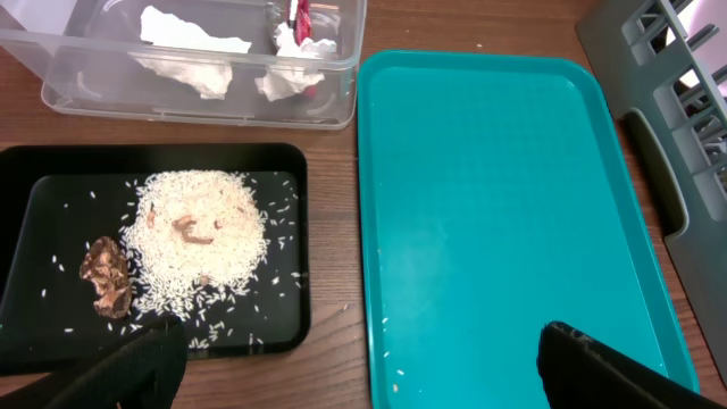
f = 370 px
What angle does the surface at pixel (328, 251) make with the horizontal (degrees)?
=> 0
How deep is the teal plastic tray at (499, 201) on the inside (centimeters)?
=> 1.3
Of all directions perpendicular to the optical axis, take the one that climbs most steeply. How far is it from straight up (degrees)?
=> 68
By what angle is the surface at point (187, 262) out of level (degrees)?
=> 2
